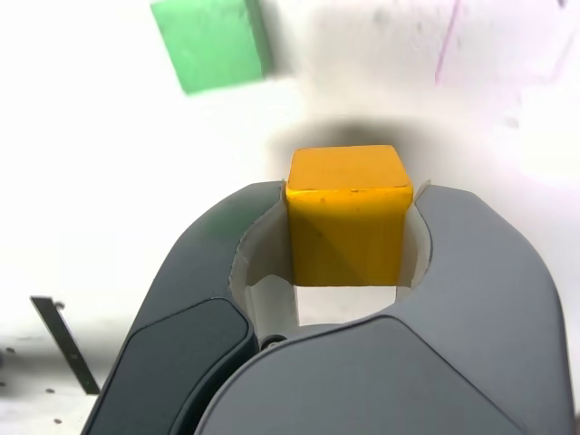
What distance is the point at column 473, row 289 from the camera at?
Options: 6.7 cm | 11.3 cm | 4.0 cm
6.7 cm

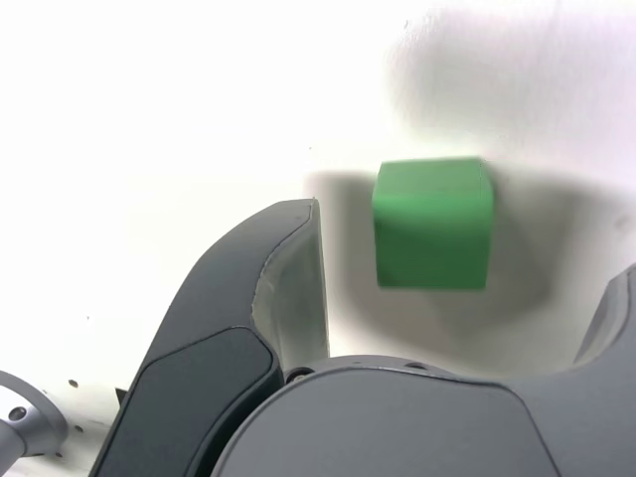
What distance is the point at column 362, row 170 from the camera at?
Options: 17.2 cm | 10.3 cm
17.2 cm

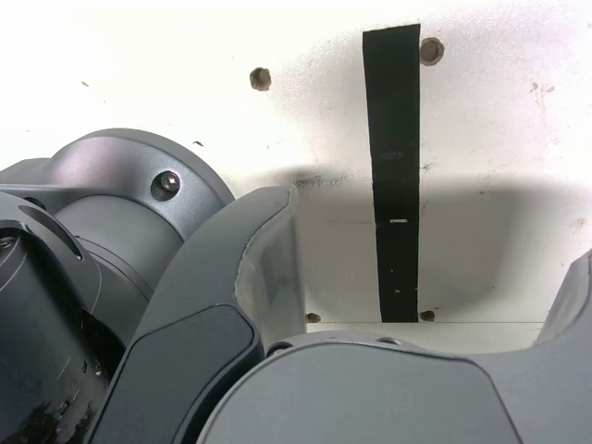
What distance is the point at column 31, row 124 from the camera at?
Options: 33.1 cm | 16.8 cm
16.8 cm

